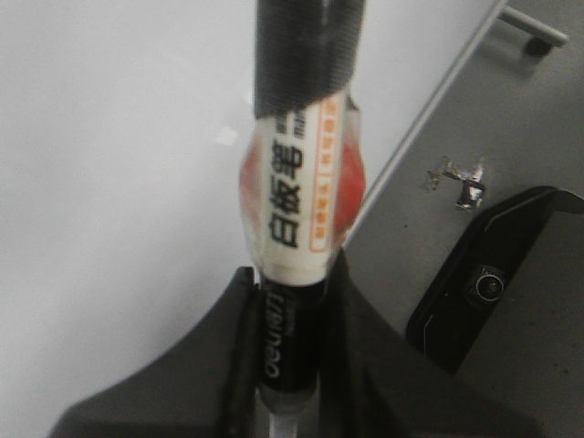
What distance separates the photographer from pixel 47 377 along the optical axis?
27.2 centimetres

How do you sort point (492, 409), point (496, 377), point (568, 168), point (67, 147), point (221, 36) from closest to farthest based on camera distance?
point (492, 409)
point (67, 147)
point (221, 36)
point (496, 377)
point (568, 168)

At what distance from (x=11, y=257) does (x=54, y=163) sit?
5.4 cm

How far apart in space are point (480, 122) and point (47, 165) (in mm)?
1066

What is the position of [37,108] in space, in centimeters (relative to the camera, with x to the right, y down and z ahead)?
(-12.2, -4.3, 21.6)

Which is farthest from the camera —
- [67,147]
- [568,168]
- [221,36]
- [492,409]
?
[568,168]

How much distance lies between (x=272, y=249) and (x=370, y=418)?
0.127 ft

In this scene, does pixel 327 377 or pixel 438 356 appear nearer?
pixel 327 377

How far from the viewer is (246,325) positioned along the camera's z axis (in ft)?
0.299

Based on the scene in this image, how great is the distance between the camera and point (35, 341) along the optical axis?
10.19 inches

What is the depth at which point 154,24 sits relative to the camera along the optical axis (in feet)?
0.775

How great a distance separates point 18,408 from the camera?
0.874 feet

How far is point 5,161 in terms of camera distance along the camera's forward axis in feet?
0.706

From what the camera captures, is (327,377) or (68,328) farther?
(68,328)

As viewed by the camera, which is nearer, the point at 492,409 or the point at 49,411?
the point at 492,409

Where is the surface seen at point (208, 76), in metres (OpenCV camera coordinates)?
(-0.050, -0.073, 0.268)

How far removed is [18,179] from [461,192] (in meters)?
1.010

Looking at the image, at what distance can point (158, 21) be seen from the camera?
23.7 centimetres

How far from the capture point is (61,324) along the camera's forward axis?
0.266 m

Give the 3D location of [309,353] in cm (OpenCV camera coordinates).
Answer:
(0.4, 3.6, 10.3)

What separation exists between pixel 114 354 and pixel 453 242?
3.001 feet

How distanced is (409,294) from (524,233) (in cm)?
28.9

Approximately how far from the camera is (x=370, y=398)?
6.9 cm
